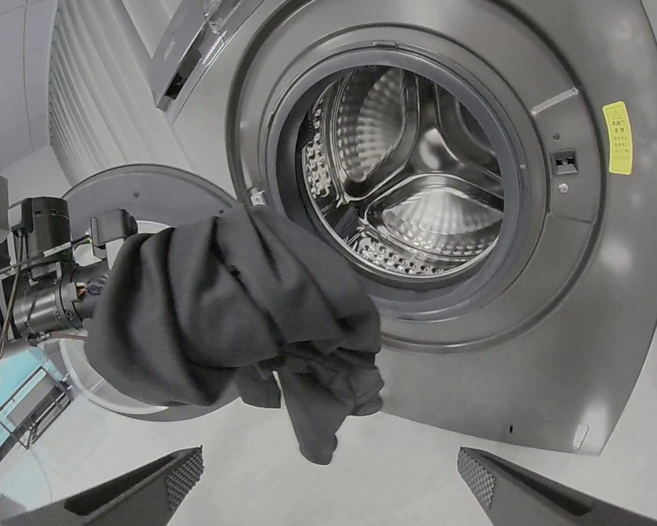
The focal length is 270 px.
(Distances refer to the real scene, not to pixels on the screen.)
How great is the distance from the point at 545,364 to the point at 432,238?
1.225 ft

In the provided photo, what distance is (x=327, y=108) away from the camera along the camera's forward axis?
1.901 ft

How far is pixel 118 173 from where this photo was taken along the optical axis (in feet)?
1.093

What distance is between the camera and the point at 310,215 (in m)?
0.445

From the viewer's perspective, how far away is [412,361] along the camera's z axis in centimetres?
39.7

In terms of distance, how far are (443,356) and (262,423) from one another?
0.572 meters

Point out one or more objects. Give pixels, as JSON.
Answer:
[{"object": "garment", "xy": [229, 320]}]

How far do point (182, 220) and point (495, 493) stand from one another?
1.417 ft

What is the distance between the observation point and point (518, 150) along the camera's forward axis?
19.5cm

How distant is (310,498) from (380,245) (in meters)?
0.582

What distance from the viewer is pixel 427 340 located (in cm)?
36.9

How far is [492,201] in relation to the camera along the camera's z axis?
0.485 meters

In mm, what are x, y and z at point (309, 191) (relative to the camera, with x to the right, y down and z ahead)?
(-30, -118, 453)

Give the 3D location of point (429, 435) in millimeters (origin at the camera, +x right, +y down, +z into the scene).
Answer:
(206, 336, 456)

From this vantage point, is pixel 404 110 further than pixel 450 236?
No

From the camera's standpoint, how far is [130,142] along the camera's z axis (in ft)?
4.757

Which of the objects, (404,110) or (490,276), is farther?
(404,110)
